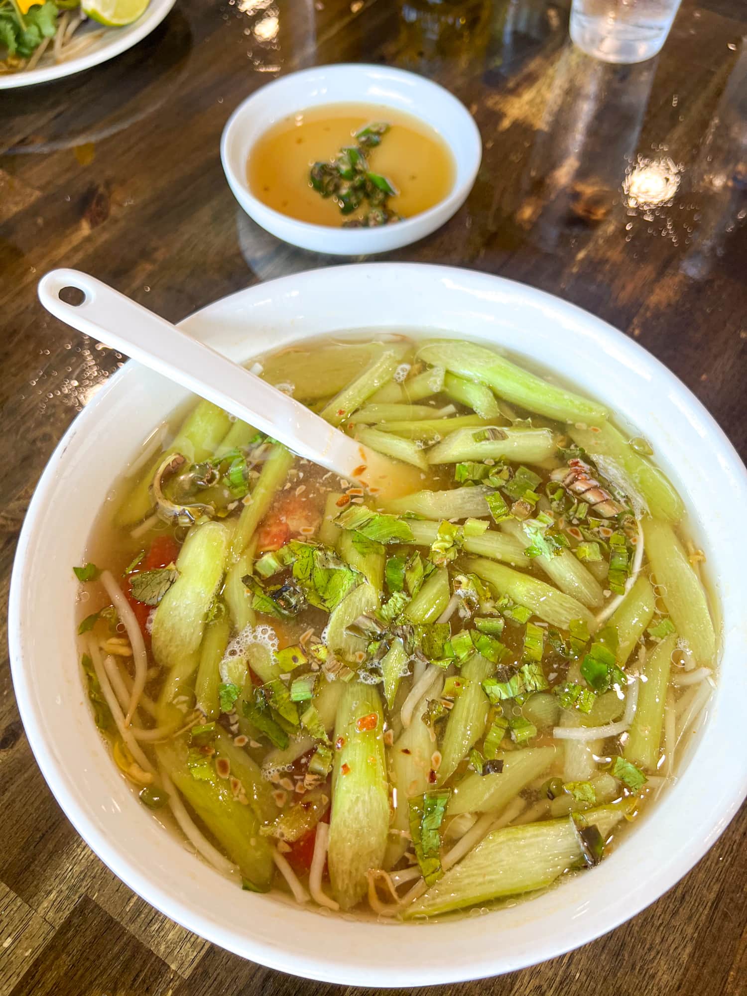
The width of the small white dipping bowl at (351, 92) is 11.0 cm.
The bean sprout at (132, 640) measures 0.4 cm across.
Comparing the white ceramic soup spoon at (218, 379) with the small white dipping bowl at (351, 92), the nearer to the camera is the white ceramic soup spoon.
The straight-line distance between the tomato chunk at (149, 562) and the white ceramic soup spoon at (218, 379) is 6.1 cm.
